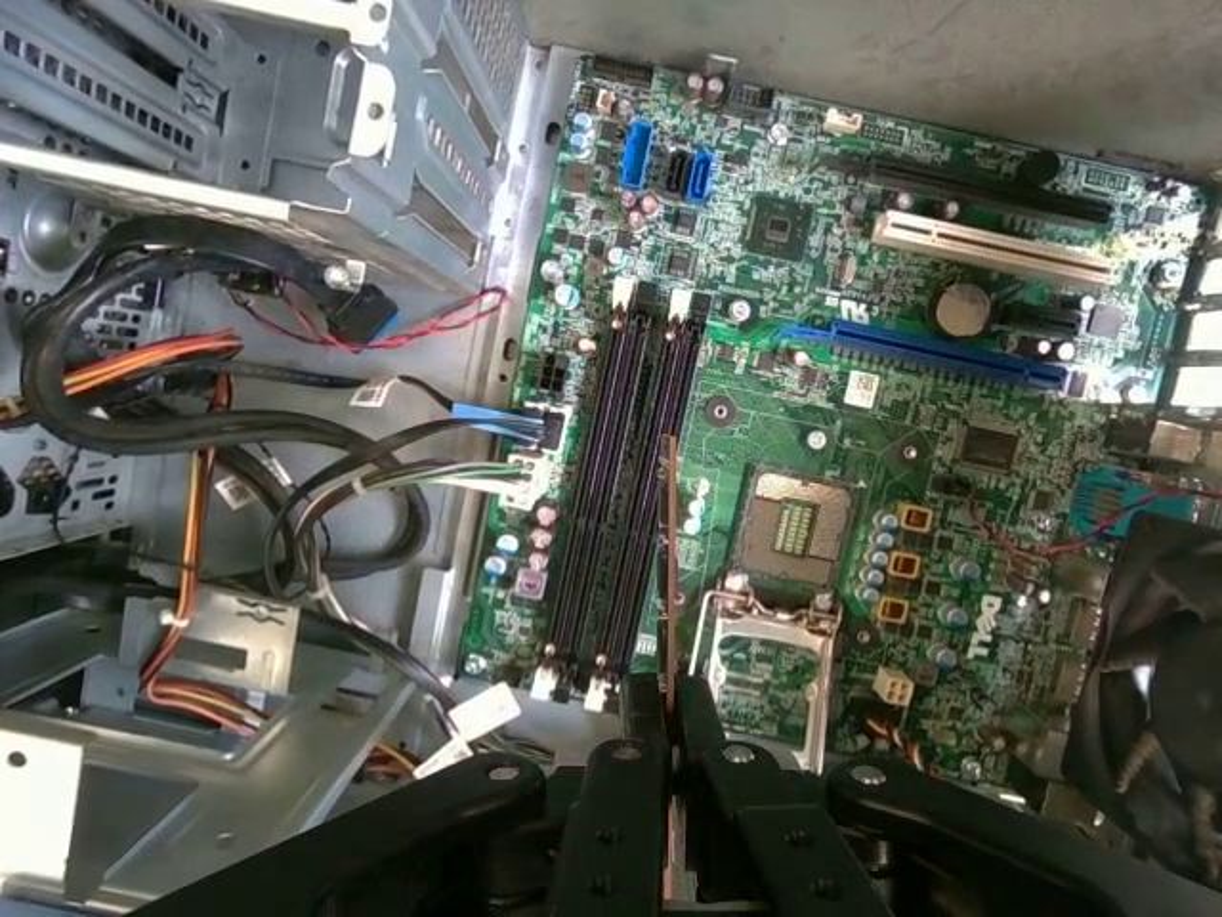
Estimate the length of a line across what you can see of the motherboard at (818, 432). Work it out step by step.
Actual size ≈ 24.3 cm
Endpoints: (519, 363), (1181, 517)
Size in pixels = √((1181 − 519)² + (517 − 363)²) = 680 px
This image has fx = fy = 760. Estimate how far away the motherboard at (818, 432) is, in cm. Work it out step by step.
Distance from the camera = focal length × actual size ÷ size in pixels = 760 × 24.3 ÷ 680 = 27.2 cm
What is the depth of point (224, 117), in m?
0.289
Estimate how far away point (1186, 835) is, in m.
0.204
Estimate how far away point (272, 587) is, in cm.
25.5
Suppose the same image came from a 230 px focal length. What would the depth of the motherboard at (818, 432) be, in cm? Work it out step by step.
Distance from the camera = focal length × actual size ÷ size in pixels = 230 × 24.3 ÷ 680 = 8.2 cm
